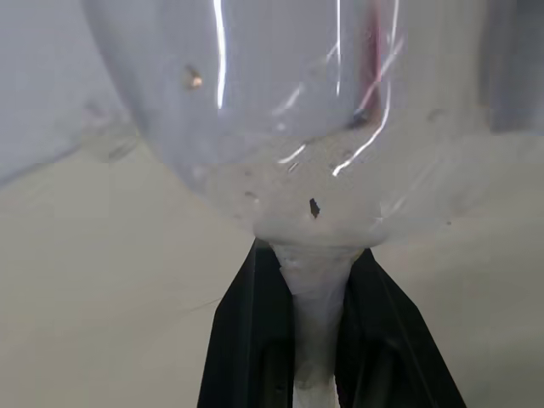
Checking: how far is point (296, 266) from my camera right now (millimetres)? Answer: 70 millimeters
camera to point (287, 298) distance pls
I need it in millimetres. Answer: 64 millimeters
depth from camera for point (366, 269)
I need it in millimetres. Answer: 71 millimeters
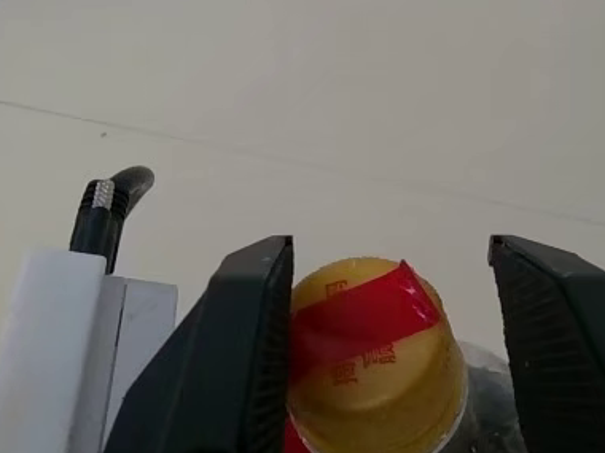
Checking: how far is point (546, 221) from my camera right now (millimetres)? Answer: 299 millimeters
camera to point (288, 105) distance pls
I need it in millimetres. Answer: 413 millimeters
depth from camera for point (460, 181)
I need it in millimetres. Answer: 329 millimeters
